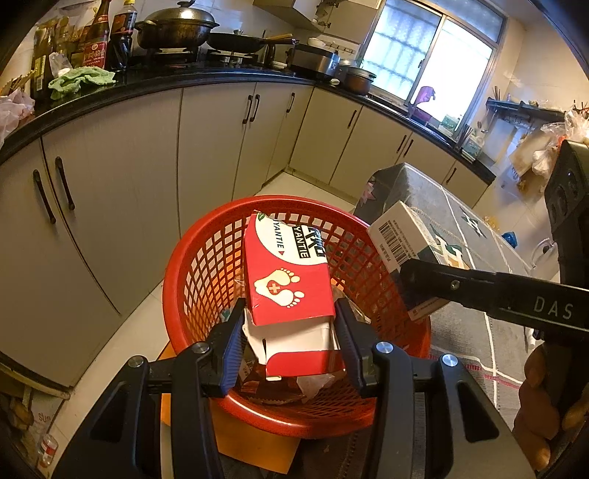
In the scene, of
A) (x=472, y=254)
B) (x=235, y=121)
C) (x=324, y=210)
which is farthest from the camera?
(x=235, y=121)

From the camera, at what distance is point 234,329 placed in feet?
0.30

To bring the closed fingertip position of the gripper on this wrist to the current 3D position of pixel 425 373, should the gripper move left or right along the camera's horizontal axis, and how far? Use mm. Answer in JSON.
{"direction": "right", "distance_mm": 49}

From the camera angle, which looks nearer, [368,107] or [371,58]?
[368,107]

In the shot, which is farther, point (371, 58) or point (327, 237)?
point (371, 58)

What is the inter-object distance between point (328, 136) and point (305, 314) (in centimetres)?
158.4

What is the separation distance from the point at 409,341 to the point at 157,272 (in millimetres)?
890

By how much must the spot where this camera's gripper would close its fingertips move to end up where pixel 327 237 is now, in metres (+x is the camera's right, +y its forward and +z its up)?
(0.037, 0.111, 0.043)

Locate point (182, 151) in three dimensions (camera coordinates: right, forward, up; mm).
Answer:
(-340, 597, 287)

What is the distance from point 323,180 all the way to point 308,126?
17.13 inches

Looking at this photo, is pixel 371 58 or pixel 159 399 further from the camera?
pixel 371 58

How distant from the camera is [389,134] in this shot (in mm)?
1274

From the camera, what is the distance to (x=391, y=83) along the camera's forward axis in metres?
1.53

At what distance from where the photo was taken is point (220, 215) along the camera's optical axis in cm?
17.9

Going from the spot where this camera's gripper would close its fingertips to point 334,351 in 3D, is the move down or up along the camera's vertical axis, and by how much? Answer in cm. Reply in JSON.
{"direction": "down", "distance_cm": 1.9}

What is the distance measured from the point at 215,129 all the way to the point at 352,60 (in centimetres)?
149.1

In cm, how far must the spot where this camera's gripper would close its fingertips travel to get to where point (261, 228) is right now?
4.7

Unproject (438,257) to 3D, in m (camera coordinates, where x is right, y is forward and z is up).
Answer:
(0.090, 0.119, -0.008)

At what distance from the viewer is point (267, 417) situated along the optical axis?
0.09 m

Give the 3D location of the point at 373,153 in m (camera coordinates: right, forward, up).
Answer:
(0.556, 1.394, 0.624)

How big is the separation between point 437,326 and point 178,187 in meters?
0.77

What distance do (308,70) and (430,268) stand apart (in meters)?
1.60

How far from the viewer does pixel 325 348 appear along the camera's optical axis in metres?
0.10

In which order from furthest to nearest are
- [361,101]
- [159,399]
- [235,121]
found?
[361,101], [235,121], [159,399]

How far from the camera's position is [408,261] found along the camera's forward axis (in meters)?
0.12

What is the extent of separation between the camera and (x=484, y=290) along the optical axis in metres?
0.07

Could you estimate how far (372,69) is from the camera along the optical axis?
1.51 metres
